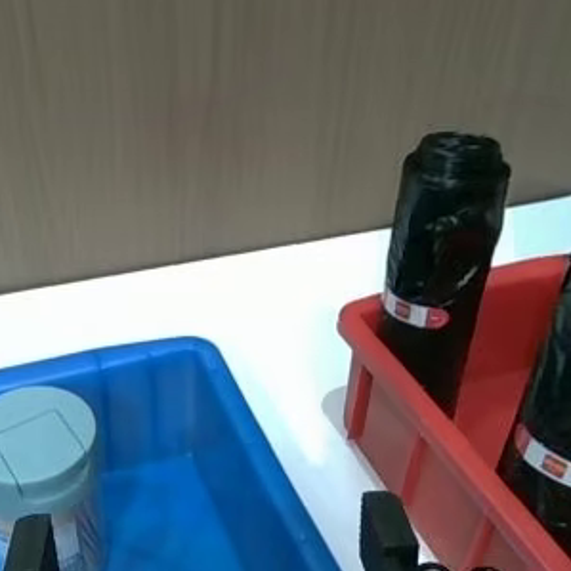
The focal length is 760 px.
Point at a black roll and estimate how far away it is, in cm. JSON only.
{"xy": [455, 176], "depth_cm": 28.5}
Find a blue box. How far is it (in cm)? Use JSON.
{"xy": [218, 550], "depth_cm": 32.1}
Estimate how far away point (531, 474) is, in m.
0.258
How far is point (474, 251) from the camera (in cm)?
29.4
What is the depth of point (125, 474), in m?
0.354
